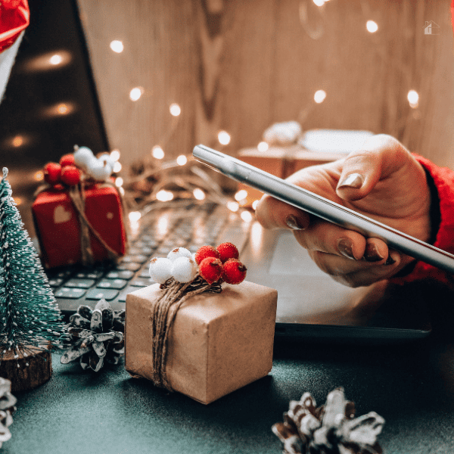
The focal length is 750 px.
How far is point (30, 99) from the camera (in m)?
0.672
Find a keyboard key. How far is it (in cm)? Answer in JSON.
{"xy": [102, 293], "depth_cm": 52.3}
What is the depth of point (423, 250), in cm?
44.6
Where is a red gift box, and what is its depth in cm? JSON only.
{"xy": [69, 225], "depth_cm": 59.1}
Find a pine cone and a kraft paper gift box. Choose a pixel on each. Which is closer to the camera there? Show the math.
Pine cone: at (96, 336), depth ~ 45.2 cm
Kraft paper gift box: at (206, 340), depth ~ 40.6 cm
Depths: 40.6 < 45.2
Closer: kraft paper gift box
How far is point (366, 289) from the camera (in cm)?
54.7
